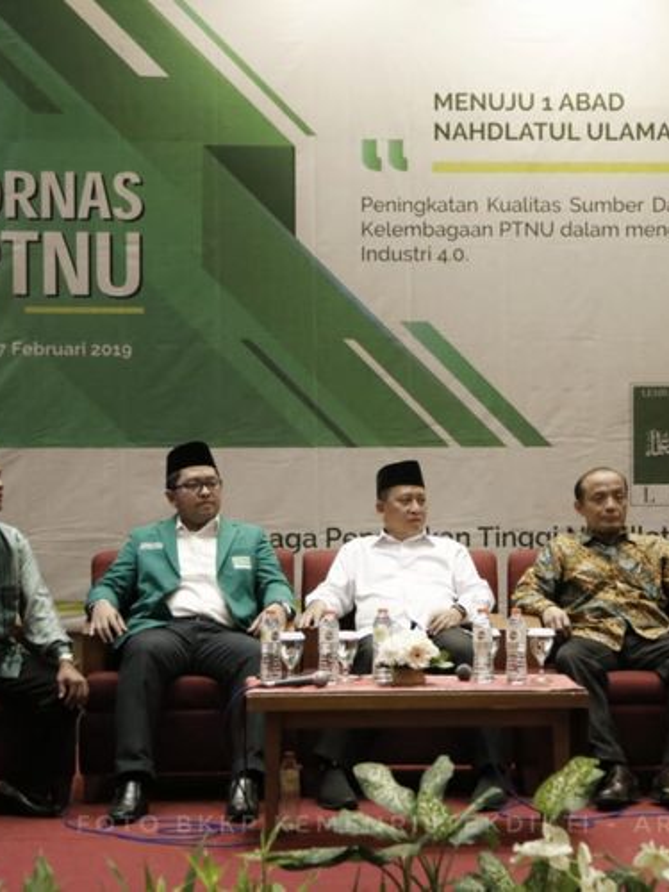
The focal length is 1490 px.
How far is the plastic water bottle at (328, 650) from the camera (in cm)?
416.8
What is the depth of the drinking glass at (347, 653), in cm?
414.5
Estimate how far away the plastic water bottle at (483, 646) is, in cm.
407.4
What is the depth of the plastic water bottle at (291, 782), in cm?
401.6
